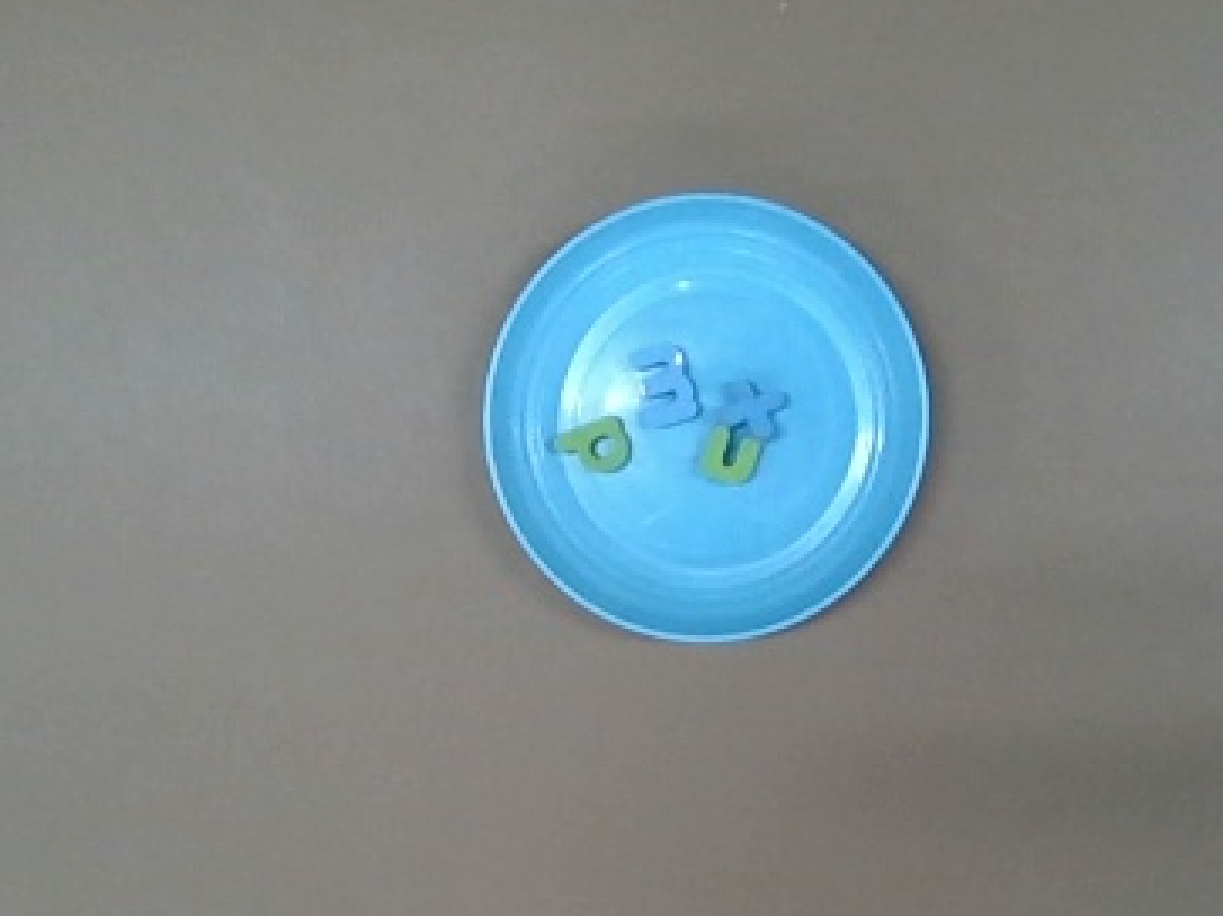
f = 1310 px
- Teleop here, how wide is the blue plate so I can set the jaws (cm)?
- About 20.0 cm.
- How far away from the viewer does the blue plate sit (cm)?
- Approximately 60.6 cm.
